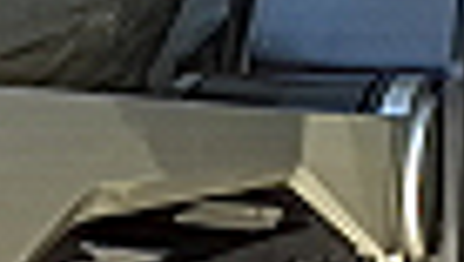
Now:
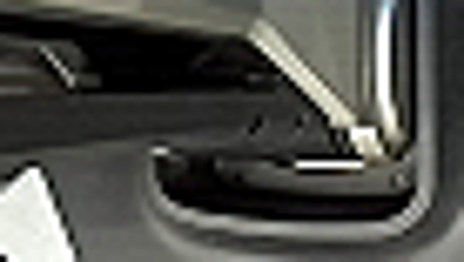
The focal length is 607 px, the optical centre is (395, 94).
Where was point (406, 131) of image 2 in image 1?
[428, 254]
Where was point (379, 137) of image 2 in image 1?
[405, 261]
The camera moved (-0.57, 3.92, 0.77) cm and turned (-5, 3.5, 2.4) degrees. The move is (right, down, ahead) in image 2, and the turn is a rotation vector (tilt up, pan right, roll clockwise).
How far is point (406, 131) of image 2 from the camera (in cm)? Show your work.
Match in image 1: (428, 254)
Lens distortion: small
Without the rotation = (428, 254) rotated by (5, -3.5, -2.4) degrees = (396, 198)
Parallax in y = 198 - 131 = 67 px
Pixels from centre = 198 - 94 = 104 px
Depth = (focal length * move down - pixels from centre * move ahead) / parallax = (607 * 3.92 - 104 * 0.77) / 67 = (2379.44 - 80.08) / 67 = 2299.36 / 67 = 34.3 cm
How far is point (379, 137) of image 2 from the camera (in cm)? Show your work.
Match in image 1: (405, 261)
Lens distortion: small
Without the rotation = (405, 261) rotated by (5, -3.5, -2.4) degrees = (374, 206)
Parallax in y = 206 - 137 = 69 px
Pixels from centre = 206 - 94 = 112 px
Depth = (focal length * move down - pixels from centre * move ahead) / parallax = (607 * 3.92 - 112 * 0.77) / 69 = (2379.44 - 86.24) / 69 = 2293.2 / 69 = 33.2 cm
